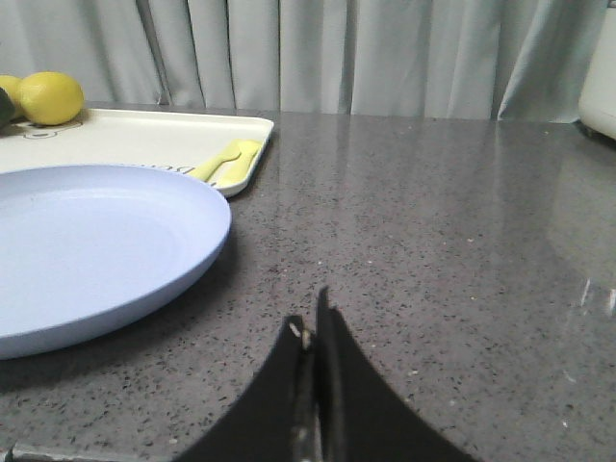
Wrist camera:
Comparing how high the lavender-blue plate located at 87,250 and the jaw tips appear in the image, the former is higher.
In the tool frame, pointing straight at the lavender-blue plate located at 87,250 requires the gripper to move down.
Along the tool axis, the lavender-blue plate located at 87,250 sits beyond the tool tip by 19 cm.
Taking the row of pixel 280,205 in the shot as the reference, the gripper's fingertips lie below it.
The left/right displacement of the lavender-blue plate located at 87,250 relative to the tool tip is 15 cm left.
